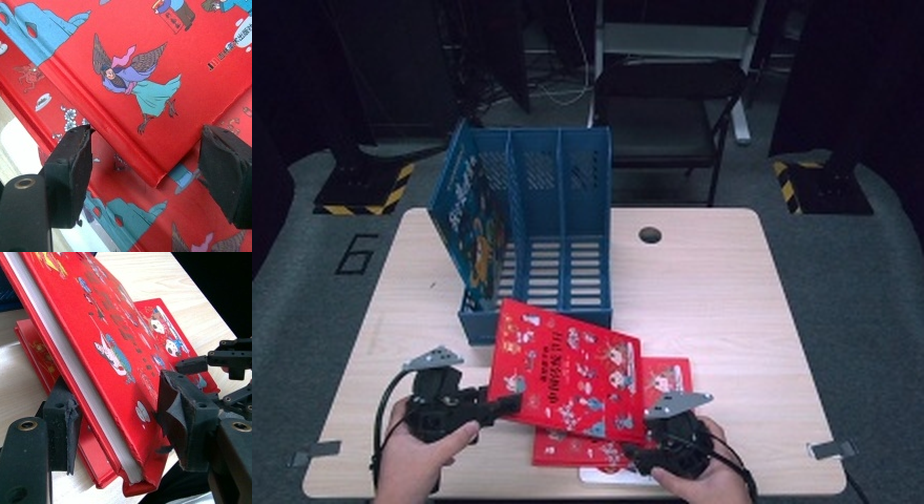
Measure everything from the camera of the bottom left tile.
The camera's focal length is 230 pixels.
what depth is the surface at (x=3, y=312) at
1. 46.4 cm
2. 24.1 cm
2. 24.1 cm
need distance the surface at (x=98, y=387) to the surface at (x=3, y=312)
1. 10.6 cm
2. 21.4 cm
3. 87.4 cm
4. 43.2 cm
2. 21.4 cm
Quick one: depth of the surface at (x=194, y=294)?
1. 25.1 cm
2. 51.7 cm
2. 51.7 cm
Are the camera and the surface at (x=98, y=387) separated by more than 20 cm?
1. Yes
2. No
2. No
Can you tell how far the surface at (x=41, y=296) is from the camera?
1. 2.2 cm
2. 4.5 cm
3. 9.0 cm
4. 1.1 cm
3. 9.0 cm
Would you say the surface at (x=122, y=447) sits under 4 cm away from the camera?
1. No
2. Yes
1. No
